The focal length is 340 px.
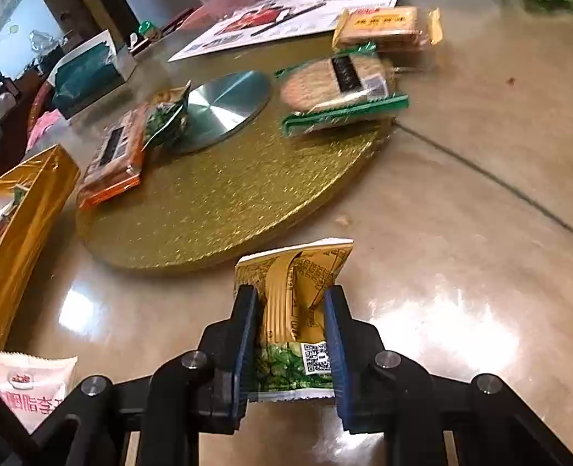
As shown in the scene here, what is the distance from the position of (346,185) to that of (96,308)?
0.658 ft

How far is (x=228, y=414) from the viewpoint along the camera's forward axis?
68mm

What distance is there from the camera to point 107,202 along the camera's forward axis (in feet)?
0.88

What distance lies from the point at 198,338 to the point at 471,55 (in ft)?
1.02

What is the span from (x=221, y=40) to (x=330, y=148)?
0.30 meters

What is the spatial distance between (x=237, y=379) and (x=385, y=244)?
12.0cm

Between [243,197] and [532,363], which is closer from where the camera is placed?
[532,363]

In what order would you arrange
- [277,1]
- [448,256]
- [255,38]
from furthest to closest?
1. [277,1]
2. [255,38]
3. [448,256]

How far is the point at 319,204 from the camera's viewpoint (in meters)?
0.19

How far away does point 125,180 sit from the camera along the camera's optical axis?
0.24 m

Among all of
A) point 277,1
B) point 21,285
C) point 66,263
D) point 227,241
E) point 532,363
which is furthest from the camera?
point 277,1

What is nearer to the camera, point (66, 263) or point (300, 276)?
point (300, 276)

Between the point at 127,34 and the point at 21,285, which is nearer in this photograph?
the point at 21,285

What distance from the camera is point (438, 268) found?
154 millimetres

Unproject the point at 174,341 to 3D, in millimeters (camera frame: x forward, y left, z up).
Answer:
(185, 66, -64)

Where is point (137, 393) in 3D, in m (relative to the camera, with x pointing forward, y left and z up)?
(0.073, 0.038, -0.041)

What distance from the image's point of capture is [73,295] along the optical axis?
243 millimetres

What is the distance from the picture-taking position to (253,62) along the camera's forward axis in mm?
327

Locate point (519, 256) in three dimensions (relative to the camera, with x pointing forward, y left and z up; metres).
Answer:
(0.139, -0.115, -0.014)

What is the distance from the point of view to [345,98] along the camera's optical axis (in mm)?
190

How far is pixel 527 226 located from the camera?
145 mm

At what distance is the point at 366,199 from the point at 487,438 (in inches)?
6.14

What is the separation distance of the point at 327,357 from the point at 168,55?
1.869ft
